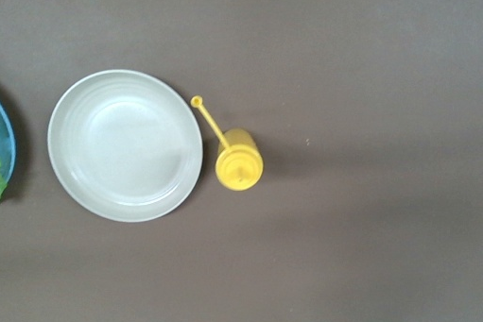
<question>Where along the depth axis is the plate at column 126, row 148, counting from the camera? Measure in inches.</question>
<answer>19.6</answer>
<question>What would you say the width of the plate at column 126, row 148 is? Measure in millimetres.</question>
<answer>198</answer>
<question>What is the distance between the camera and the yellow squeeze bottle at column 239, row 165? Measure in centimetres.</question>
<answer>36.1</answer>
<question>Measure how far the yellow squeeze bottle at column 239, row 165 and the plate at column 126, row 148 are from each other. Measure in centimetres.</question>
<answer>21.1</answer>
